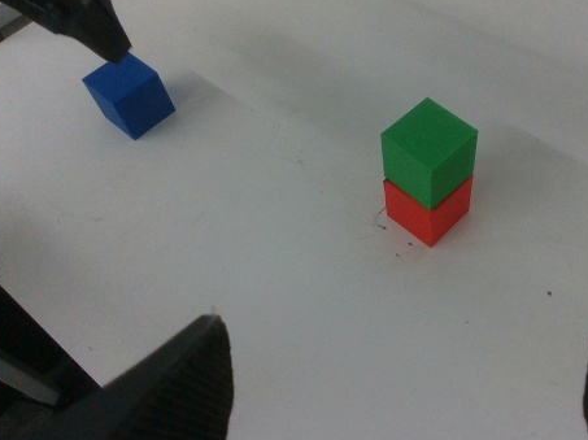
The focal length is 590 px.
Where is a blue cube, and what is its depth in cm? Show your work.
Location: (130, 96)
Edge pixels: (102, 113), (159, 76)
Apparent size = sqrt((159 - 102)^2 + (113 - 76)^2) = 68 px
True size: about 6.8 cm
Depth = focal length * true size / apparent size = 590 * 6.8 / 68 = 59.0 cm
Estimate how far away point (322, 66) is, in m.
0.618
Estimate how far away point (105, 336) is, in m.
0.456
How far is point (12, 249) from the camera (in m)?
0.507
